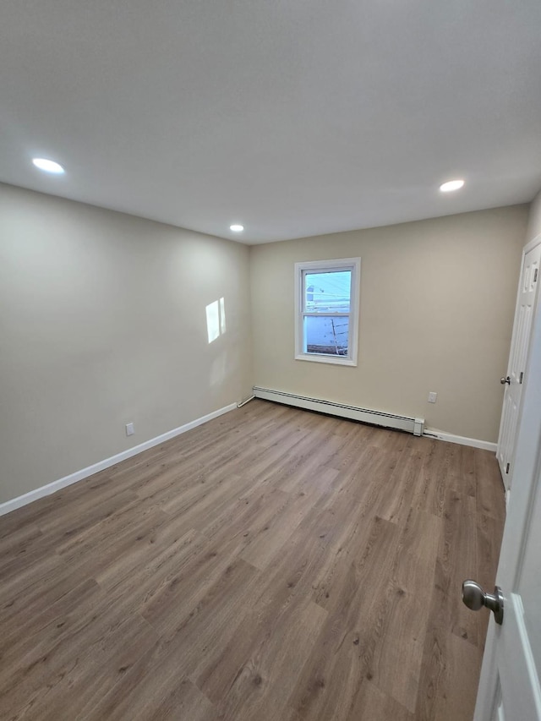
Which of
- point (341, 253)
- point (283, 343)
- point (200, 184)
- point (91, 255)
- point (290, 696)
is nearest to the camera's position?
point (290, 696)

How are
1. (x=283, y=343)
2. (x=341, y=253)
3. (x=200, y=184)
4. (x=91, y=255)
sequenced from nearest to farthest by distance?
1. (x=200, y=184)
2. (x=91, y=255)
3. (x=341, y=253)
4. (x=283, y=343)

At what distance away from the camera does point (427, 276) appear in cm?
309

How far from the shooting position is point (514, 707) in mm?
497

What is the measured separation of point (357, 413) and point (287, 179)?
2.79 m

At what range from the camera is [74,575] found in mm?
1699

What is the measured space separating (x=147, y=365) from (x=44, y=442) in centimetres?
110

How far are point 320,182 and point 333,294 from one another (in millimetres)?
1882

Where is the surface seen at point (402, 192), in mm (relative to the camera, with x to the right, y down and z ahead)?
(1043, -1326, 2266)

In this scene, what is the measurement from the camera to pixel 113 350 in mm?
2801

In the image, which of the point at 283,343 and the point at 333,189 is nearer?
the point at 333,189

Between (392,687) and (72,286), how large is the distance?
10.5ft

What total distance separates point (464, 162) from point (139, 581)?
10.4 ft

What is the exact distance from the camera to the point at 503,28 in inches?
36.2

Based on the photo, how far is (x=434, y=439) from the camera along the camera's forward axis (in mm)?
3248

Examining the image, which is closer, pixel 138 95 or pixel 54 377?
pixel 138 95

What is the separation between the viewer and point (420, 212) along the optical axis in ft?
9.17

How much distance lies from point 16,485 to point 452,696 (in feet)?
9.73

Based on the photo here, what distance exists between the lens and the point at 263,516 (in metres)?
2.13

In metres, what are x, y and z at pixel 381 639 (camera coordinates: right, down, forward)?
(0.52, 1.31, 1.35)

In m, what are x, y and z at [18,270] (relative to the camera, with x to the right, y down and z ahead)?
(-1.89, -0.68, 2.16)

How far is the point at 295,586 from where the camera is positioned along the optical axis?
1.61 m
